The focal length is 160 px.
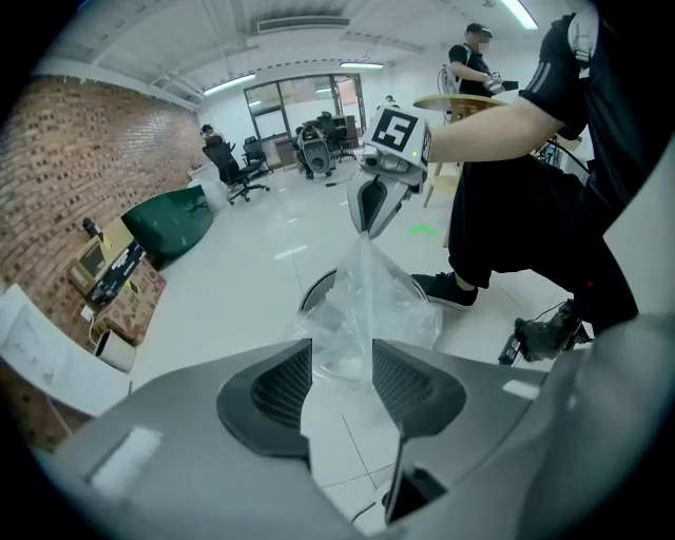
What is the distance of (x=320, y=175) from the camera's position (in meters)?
2.327

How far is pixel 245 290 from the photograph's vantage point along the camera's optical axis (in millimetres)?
775

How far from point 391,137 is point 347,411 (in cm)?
62.8

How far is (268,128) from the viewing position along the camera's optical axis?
3310mm

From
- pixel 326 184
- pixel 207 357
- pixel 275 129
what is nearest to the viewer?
pixel 207 357

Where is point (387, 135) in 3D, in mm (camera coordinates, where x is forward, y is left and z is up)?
(173, -63, 173)

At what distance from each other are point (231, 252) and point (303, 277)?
0.740 m

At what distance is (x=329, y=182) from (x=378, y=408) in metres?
2.221

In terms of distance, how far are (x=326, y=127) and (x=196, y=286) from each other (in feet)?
11.993

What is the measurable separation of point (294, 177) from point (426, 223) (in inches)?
99.45

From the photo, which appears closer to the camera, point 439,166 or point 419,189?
point 419,189

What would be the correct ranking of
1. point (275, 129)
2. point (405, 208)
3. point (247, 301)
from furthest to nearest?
1. point (275, 129)
2. point (405, 208)
3. point (247, 301)

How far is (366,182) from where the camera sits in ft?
0.770

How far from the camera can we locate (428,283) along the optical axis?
564 mm

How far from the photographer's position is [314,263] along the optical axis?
0.856 meters

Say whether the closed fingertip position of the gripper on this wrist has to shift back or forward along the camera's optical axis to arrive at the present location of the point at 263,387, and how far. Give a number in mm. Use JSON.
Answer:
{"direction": "back", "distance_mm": 50}

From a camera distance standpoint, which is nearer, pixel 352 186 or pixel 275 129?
pixel 352 186

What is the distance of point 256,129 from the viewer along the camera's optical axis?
3134 millimetres

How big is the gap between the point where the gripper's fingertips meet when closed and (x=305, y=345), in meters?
0.033

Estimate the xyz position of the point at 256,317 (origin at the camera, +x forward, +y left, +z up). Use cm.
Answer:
(64.3, 37.3, -23.9)

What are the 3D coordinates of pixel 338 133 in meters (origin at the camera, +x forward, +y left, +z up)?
(2.969, 0.053, 2.946)

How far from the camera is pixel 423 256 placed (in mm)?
778

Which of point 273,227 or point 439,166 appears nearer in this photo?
point 439,166

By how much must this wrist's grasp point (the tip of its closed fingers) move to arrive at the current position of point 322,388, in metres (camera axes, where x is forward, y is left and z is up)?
(0.311, 0.065, -0.335)

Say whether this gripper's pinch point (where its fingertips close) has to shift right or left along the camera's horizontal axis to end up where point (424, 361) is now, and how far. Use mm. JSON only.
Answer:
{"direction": "right", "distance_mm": 36}

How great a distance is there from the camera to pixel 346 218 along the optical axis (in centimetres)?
116.6

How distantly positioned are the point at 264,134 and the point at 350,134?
2.360 metres
